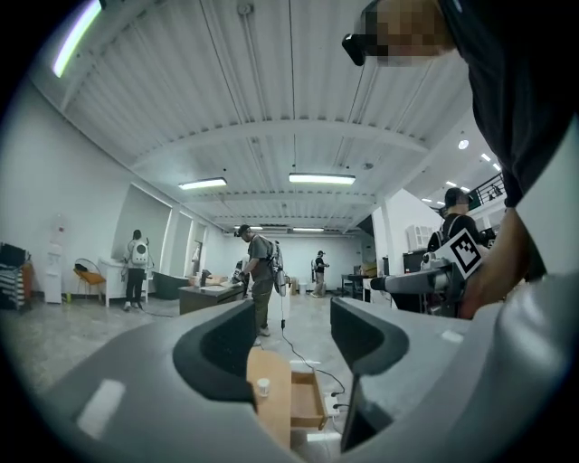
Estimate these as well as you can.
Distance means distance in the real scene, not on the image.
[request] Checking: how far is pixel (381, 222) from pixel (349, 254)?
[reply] About 227cm
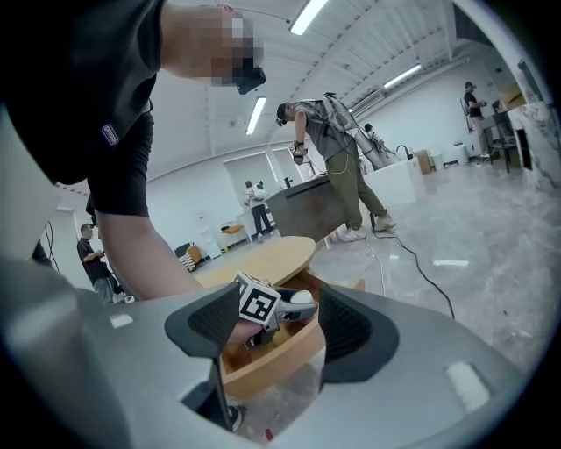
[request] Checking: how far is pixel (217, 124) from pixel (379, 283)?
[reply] About 377cm
